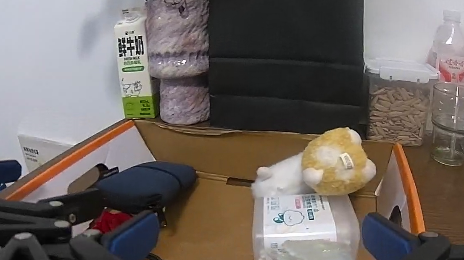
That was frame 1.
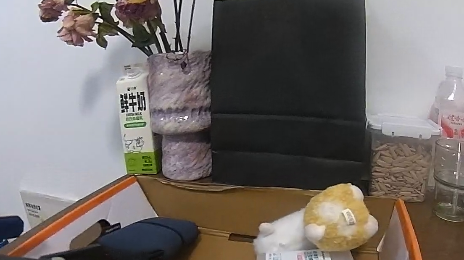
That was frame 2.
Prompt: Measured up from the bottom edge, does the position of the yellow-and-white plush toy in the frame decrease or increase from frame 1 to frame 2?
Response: decrease

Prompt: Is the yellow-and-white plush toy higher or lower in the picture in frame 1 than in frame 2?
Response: higher

